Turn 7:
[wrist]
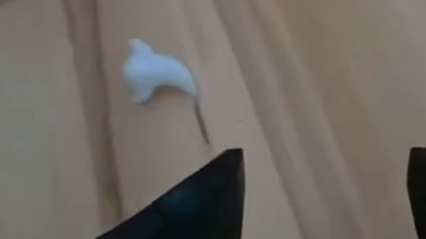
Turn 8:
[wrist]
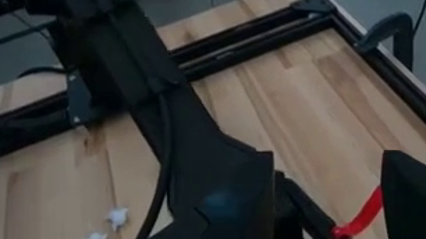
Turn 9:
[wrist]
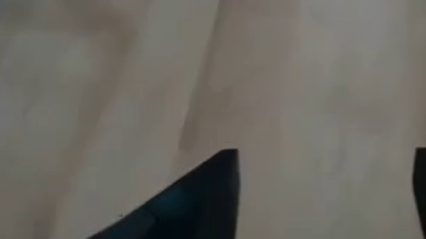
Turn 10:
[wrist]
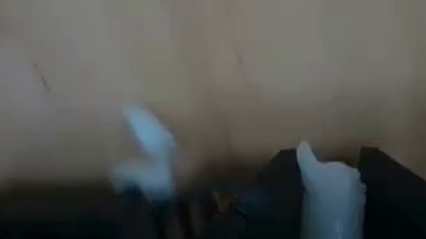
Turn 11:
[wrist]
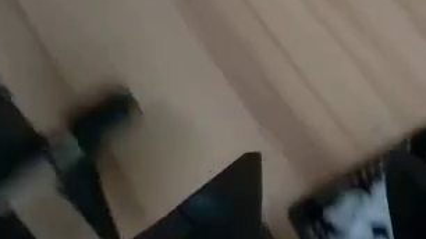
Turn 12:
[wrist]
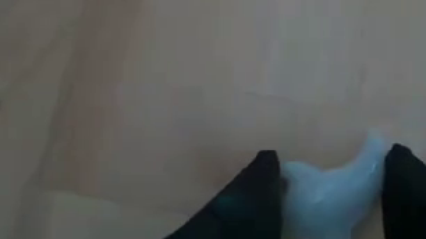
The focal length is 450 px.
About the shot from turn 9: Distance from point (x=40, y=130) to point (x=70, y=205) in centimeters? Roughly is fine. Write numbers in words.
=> six centimetres
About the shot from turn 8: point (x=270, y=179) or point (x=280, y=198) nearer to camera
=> point (x=270, y=179)
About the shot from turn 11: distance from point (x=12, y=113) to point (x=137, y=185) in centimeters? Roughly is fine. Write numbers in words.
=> eleven centimetres
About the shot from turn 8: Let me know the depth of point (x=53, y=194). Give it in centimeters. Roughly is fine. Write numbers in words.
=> sixty-three centimetres
